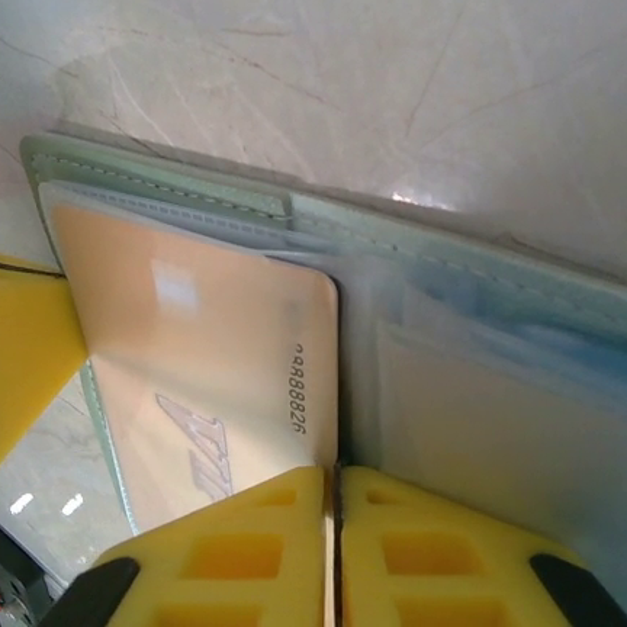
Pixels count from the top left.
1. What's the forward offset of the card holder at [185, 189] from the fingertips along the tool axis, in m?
0.012 m
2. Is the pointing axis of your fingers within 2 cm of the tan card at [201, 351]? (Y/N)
N
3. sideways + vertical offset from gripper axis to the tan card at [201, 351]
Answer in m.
0.021 m left and 0.022 m up
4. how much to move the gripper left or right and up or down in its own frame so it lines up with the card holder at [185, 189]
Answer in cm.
2.1 cm left and 4.8 cm up
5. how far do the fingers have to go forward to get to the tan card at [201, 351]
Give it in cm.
0.9 cm
